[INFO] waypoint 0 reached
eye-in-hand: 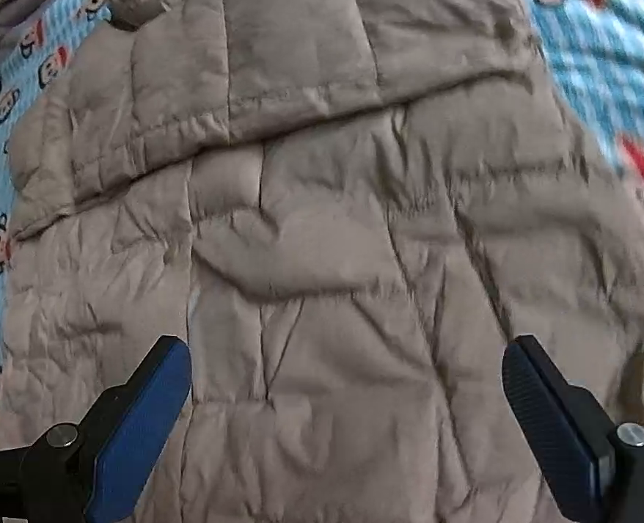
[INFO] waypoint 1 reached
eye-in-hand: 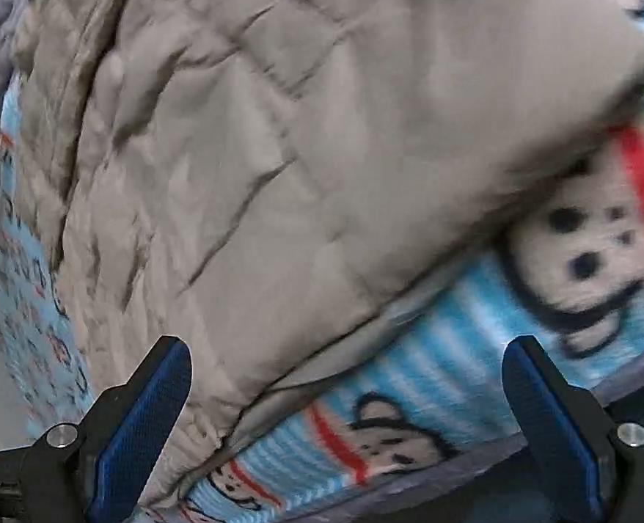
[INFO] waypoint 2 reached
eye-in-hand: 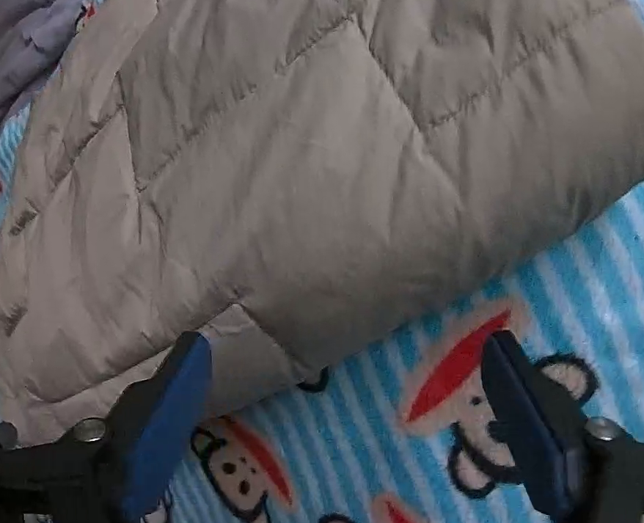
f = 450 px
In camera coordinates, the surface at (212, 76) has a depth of 172mm.
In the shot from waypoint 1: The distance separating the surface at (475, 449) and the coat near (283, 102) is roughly 169mm.
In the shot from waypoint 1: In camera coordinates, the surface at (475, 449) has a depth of 171mm.
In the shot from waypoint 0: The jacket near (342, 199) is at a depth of 252mm.
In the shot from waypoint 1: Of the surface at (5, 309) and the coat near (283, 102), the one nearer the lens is the coat near (283, 102).
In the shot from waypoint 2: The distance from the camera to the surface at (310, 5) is 152mm.
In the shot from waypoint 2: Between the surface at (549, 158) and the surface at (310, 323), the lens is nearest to the surface at (549, 158).
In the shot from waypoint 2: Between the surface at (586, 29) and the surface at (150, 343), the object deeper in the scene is the surface at (150, 343).
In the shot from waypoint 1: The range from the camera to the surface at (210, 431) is 244mm.
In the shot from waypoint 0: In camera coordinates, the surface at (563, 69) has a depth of 234mm.
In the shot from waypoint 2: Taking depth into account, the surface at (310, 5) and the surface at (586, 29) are 100mm apart.
